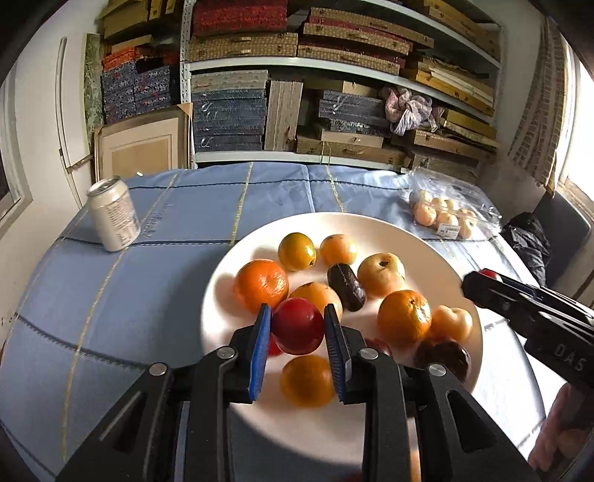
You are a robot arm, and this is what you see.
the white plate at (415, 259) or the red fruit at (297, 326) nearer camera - the red fruit
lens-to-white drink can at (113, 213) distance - 21 cm
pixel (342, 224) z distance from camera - 27 cm
